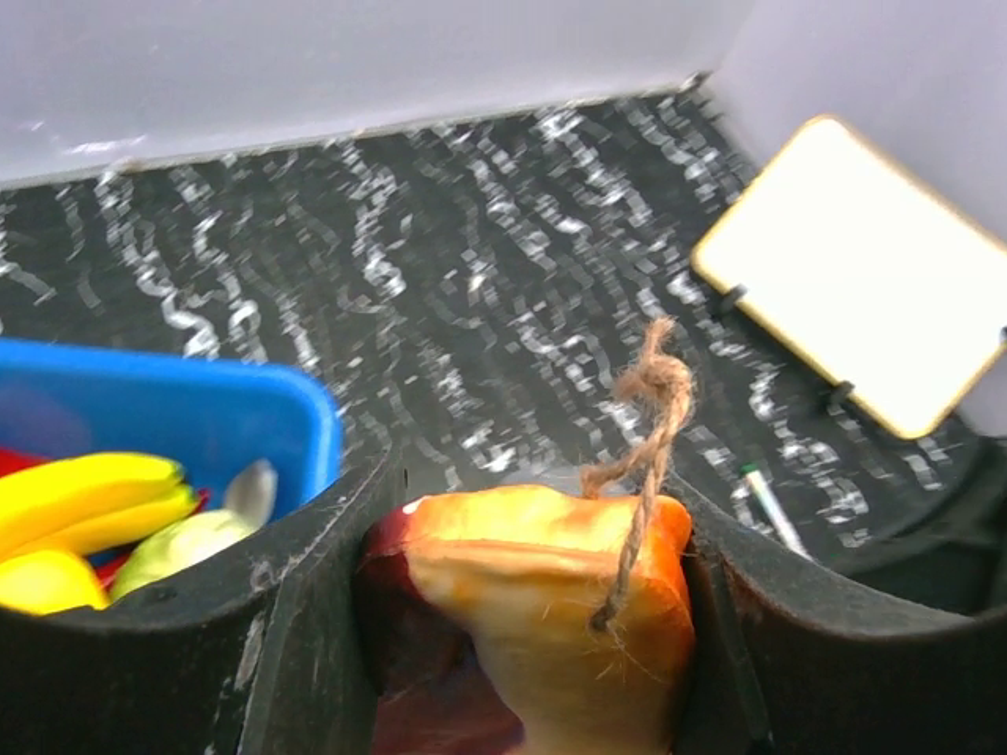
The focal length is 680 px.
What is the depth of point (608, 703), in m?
0.098
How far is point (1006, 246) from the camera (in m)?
0.709
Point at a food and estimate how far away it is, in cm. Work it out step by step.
Pixel: (57, 494)
Edges: (7, 477), (32, 539)
Size in pixels = sqrt((32 - 7)**2 + (539 - 477)**2) = 67 px
Real size ~ 3.7 cm
Distance = focal length * real size / size in pixels = 680 * 3.7 / 67 = 37.6 cm
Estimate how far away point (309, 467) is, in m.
0.387
